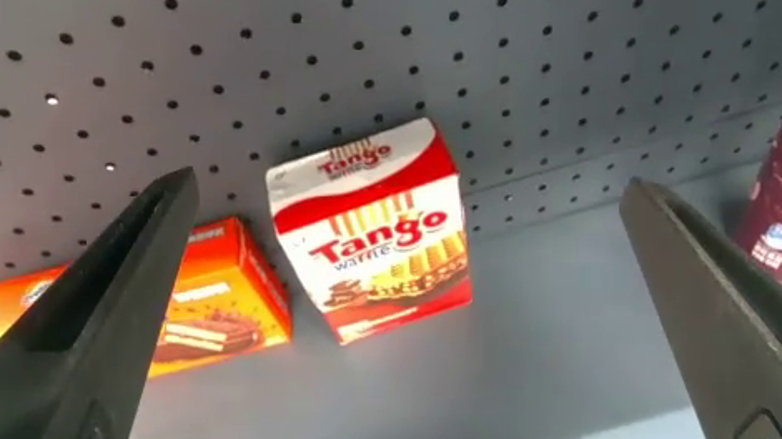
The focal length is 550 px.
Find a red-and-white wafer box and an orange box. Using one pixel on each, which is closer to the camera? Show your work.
Red-and-white wafer box: pixel (363, 198), depth: about 28.2 cm
Orange box: pixel (227, 313), depth: about 35.0 cm
Comparison: 28.2 < 35.0
Closer to the camera: red-and-white wafer box
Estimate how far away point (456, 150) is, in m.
0.344
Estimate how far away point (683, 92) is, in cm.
34.7
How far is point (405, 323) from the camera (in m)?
0.384
